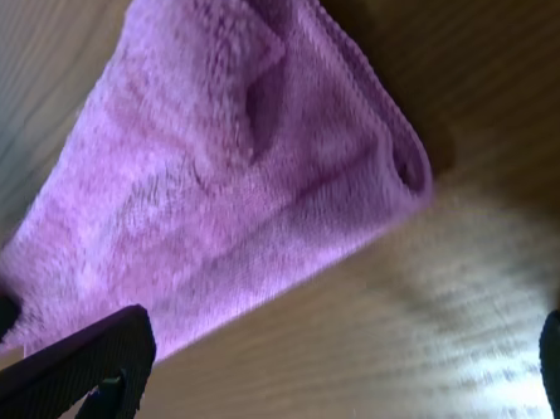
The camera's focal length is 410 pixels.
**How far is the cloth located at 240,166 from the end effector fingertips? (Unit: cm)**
6.4

